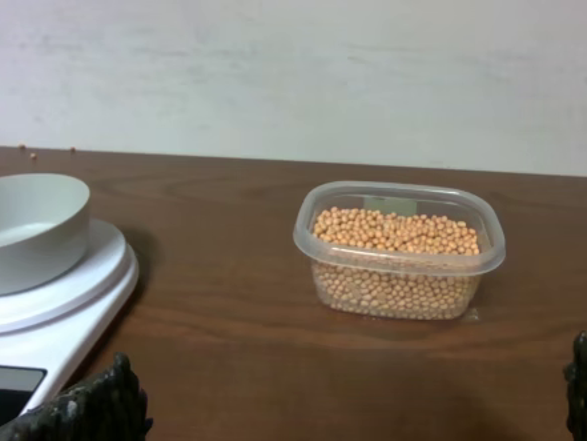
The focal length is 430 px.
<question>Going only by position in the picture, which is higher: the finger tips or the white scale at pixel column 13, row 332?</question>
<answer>the white scale at pixel column 13, row 332</answer>
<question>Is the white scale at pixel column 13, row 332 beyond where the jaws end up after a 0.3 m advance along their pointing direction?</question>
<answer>nope</answer>
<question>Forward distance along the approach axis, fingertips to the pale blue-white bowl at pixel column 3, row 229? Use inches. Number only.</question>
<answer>9.9</answer>
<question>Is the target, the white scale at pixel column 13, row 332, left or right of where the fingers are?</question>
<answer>left</answer>
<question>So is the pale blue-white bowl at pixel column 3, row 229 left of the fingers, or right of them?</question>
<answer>left</answer>
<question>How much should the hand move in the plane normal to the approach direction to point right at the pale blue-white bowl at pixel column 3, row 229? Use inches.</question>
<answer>left 11.1, then down 2.7</answer>
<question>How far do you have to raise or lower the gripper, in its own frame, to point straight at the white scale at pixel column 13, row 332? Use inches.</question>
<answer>down 4.2</answer>
